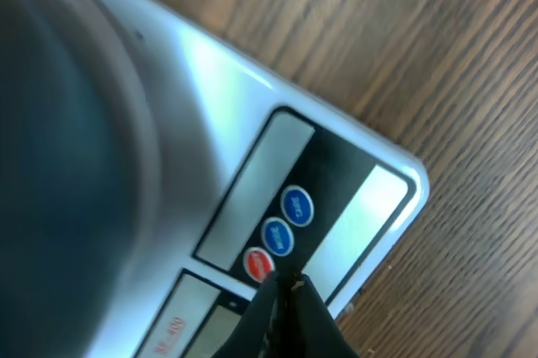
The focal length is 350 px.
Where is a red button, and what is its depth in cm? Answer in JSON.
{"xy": [259, 262], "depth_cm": 13.1}
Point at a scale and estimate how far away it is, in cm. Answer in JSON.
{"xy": [229, 94], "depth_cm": 11.5}
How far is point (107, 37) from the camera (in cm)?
11.1
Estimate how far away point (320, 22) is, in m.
0.124
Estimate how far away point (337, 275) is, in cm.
13.1
